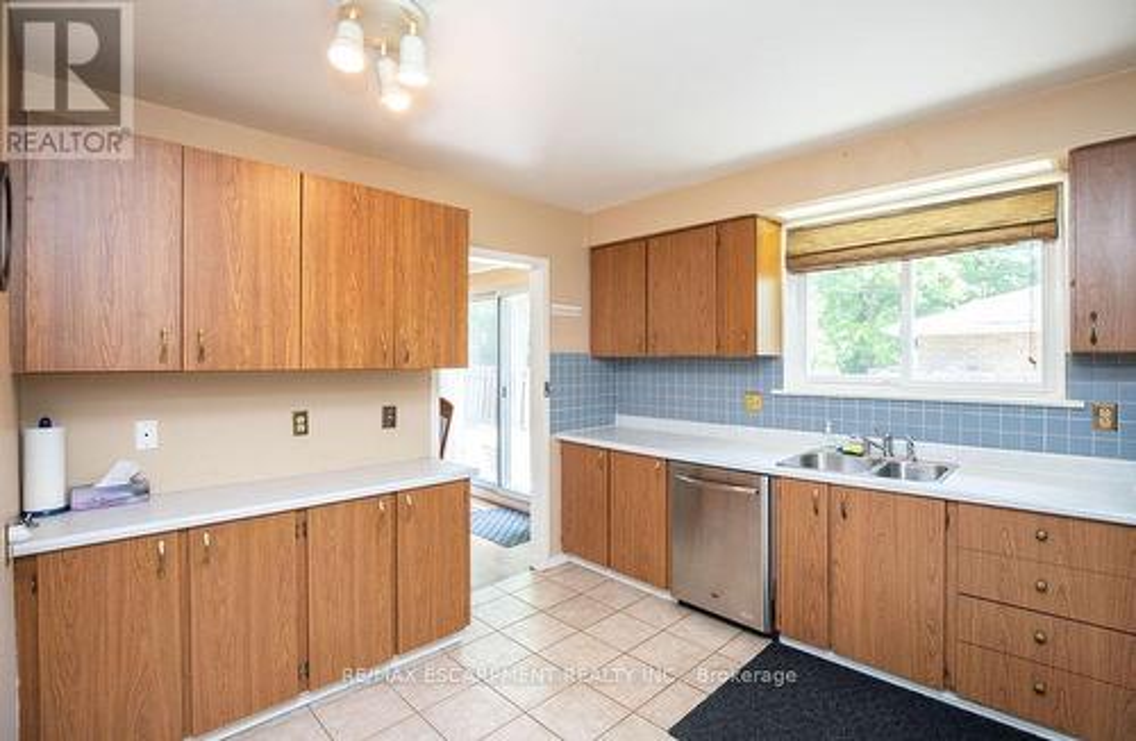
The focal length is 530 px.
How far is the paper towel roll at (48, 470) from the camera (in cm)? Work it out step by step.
Edges: (46, 426), (45, 514)
Real size ≈ 31.0 cm
Size in pixels = √((46 − 45)² + (514 − 426)²) = 88 px
Distance = focal length × real size / size in pixels = 530 × 31.0 / 88 = 186.7 cm
